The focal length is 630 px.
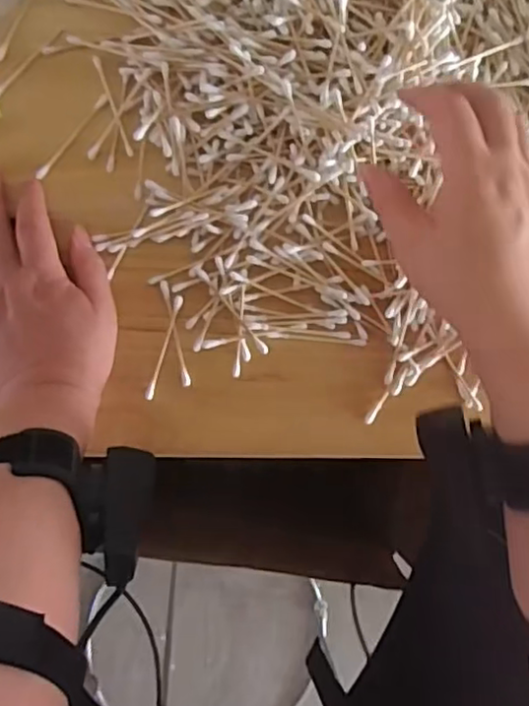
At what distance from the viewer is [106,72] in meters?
0.419

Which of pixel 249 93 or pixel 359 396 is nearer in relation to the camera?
pixel 249 93

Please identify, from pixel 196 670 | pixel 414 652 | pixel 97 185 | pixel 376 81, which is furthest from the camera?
pixel 196 670

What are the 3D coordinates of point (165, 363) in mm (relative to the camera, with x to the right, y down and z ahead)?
(-67, 6, 438)

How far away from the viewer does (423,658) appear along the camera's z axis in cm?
55.2

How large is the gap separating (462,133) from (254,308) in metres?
0.184

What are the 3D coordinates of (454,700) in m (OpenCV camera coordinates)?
(0.155, 0.280, 0.533)

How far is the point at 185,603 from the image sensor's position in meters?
0.957

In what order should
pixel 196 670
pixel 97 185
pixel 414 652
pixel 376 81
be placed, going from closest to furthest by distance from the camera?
pixel 376 81, pixel 97 185, pixel 414 652, pixel 196 670

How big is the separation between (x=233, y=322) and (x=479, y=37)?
0.263 m

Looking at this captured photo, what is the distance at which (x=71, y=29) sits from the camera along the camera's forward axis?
0.418 meters

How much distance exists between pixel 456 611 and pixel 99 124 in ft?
1.592

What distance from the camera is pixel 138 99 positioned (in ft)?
1.360

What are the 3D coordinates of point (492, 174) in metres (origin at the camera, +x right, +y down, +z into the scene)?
(0.114, -0.090, 0.309)

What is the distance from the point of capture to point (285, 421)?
18.03 inches

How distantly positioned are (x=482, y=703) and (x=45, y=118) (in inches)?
21.99

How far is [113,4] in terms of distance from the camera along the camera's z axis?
0.411m

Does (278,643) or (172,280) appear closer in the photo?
(172,280)

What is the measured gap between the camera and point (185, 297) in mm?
435

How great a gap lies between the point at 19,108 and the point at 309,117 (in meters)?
0.199

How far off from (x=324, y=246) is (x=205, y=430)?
15.2cm

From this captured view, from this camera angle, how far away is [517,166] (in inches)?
12.62

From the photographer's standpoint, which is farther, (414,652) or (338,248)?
(414,652)
